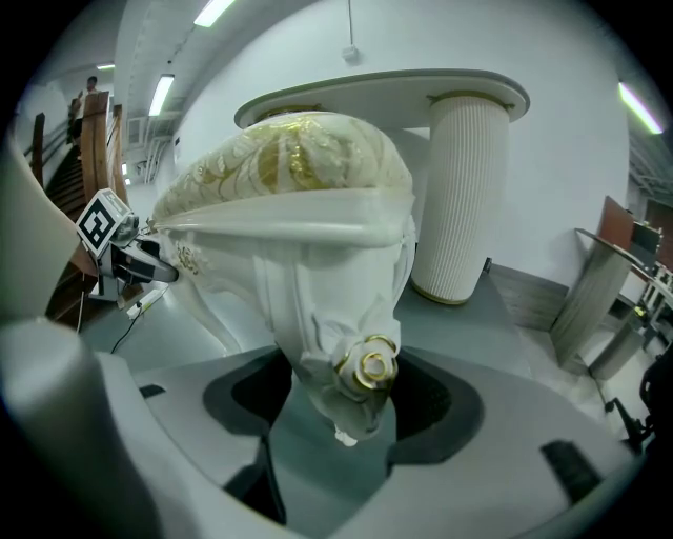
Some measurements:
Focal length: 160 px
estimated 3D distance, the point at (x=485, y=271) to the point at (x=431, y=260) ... 60.4 centimetres
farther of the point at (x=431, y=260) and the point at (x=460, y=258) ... The point at (x=431, y=260)
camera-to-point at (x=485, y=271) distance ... 77.5 centimetres
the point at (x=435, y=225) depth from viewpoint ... 48.9 centimetres
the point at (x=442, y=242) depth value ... 48.7 centimetres
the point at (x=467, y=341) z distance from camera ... 40.9 centimetres
